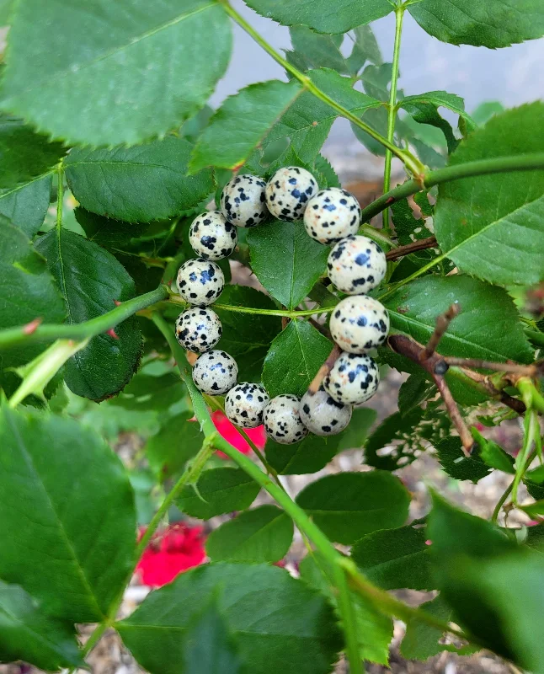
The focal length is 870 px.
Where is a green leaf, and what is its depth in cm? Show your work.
Pixel: (90, 302)
Edge pixels: (73, 232), (114, 393)
Size in the image = √((114 − 73)² + (393 − 232)²) = 166 px
Physical size ≈ 4.8 cm
Distance from the camera = focal length × physical size ÷ size in the image = 870 × 4.8 ÷ 166 = 25.2 cm
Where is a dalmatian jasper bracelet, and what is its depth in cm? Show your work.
Pixel: (345, 318)
Edge pixels: (274, 173), (300, 439)
Size in the image = √((300 − 274)² + (439 − 173)²) = 267 px
Physical size ≈ 6.8 cm
Distance from the camera = focal length × physical size ÷ size in the image = 870 × 6.8 ÷ 267 = 22.2 cm
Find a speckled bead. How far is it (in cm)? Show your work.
Pixel: (360, 323)
Edge pixels: (332, 334), (386, 312)
Size in the image = √((386 − 332)² + (334 − 312)²) = 58 px
Physical size ≈ 1.4 cm
Distance from the camera = focal length × physical size ÷ size in the image = 870 × 1.4 ÷ 58 = 21.0 cm
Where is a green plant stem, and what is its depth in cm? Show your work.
Pixel: (291, 505)
Edge pixels: (152, 316), (476, 642)
Size in the image = √((476 − 152)² + (642 − 316)²) = 460 px
Physical size ≈ 10.1 cm
Distance from the camera = focal length × physical size ÷ size in the image = 870 × 10.1 ÷ 460 = 19.1 cm
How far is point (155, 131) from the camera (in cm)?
20.1
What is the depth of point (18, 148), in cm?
22.8
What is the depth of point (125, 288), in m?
0.251
